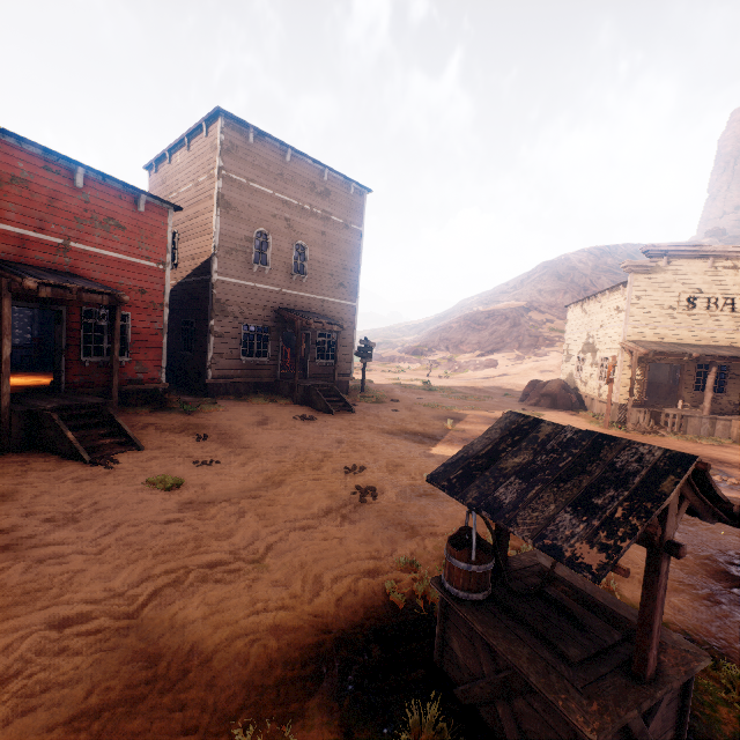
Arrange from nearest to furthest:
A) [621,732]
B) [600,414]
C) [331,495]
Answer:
[621,732], [331,495], [600,414]

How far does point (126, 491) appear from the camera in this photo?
638 cm

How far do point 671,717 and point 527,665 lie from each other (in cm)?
125

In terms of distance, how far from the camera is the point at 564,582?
3.50 metres

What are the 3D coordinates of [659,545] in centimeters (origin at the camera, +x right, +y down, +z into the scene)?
(187, 113, 238)

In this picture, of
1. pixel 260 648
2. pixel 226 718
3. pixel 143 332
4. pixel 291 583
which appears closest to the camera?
pixel 226 718

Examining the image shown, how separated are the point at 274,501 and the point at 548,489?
5.00 meters

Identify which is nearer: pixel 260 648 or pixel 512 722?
pixel 512 722

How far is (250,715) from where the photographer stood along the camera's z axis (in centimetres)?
285

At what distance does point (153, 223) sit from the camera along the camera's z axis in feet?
39.8

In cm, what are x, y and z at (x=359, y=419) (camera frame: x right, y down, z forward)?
(-42, 189, 1422)

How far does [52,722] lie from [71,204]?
1163 centimetres

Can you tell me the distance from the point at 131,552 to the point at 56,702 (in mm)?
1929

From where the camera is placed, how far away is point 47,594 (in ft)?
12.6

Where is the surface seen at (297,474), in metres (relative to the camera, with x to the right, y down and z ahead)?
(-1.52, 2.20, 7.77)

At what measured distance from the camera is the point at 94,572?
423cm

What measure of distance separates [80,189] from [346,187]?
11798mm

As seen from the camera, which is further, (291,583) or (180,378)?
(180,378)

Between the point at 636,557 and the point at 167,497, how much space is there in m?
7.55

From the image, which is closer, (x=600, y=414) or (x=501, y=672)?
(x=501, y=672)

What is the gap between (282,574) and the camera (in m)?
4.45

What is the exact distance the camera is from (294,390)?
50.8ft

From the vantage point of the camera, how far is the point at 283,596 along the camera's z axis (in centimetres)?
406
